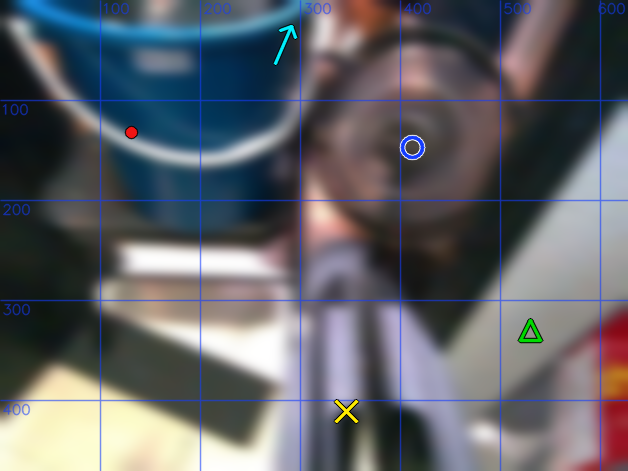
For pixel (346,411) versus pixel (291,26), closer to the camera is pixel (346,411).
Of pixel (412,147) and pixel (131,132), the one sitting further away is pixel (412,147).
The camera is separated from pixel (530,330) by 0.40 m.
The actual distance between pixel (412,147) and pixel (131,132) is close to 0.40 m.
